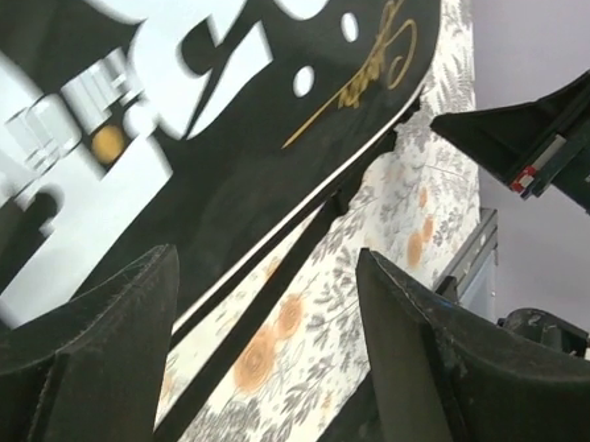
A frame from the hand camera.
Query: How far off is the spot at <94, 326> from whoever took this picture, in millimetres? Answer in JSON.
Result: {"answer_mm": 88}
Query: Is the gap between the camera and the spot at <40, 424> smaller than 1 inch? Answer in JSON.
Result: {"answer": false}
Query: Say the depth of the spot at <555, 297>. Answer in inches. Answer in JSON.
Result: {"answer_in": 30.9}
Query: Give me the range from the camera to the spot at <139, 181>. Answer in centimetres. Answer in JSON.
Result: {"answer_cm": 20.1}
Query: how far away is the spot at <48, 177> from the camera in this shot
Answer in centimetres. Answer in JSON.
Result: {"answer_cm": 16.7}
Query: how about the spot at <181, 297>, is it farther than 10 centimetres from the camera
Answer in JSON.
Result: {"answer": true}
